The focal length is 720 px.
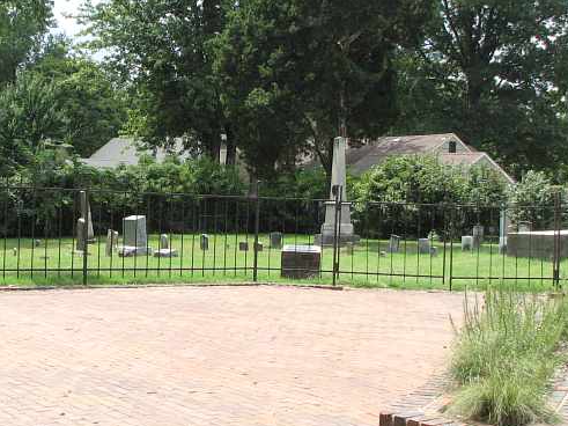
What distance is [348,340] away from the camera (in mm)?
8436

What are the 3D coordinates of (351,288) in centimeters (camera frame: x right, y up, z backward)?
(128, -144, -1366)

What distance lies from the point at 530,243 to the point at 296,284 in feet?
27.5

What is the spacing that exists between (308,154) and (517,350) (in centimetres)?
3313

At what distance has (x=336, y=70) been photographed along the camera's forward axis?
29.1 m

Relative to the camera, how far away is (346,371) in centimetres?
682

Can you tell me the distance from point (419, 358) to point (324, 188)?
2804 centimetres

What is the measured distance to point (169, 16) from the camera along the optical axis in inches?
1521

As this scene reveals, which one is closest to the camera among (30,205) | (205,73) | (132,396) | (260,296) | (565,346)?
(132,396)

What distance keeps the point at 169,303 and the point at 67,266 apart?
22.6 feet

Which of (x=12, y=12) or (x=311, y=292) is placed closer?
(x=311, y=292)

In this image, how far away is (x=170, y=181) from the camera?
35.4 metres

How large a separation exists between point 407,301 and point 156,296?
4.23 metres

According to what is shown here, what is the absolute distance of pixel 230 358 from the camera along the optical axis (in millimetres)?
7241

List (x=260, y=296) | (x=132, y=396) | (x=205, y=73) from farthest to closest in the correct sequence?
(x=205, y=73), (x=260, y=296), (x=132, y=396)

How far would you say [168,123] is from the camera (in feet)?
126

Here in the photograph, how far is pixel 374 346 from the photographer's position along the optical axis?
811cm

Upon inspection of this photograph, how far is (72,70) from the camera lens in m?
57.3

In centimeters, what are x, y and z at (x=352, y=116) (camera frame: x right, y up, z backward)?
(305, 432, -3208)

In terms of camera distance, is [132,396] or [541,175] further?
[541,175]

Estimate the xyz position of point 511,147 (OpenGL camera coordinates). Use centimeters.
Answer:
(1514, 434, -4767)

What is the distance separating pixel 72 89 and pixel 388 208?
2586 centimetres

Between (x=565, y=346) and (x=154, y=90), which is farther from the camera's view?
(x=154, y=90)
